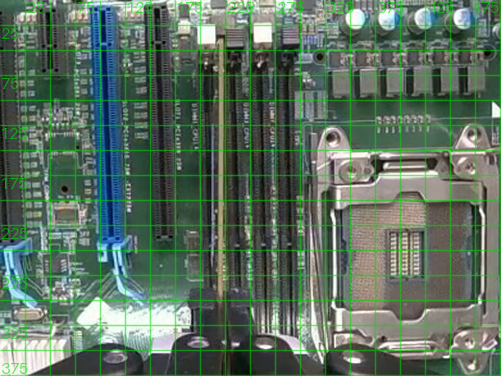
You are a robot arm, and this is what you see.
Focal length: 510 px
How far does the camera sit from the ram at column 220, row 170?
19.1 centimetres
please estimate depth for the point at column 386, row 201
20.4 centimetres
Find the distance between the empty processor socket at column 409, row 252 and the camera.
21.1 centimetres
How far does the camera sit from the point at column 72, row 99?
19.1 centimetres
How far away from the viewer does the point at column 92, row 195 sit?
19.7 centimetres
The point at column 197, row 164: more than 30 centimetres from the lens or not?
no
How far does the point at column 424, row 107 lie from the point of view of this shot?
20.6 centimetres
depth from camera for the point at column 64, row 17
18.6 centimetres
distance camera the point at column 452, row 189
20.6 centimetres
